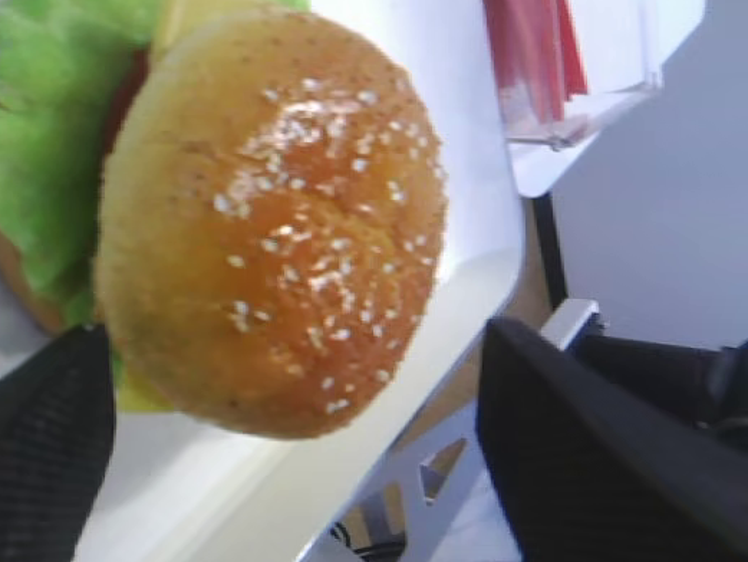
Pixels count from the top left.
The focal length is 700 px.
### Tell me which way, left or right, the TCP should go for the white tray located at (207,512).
My answer: left.

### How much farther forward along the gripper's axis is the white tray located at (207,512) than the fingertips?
Around 2.6 in to go.

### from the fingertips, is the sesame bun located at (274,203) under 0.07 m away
yes

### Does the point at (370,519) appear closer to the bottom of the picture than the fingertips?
Yes.

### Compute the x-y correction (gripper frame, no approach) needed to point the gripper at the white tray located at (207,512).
It's 1.0 in left and 3.3 in down.

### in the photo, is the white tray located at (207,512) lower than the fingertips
Yes.

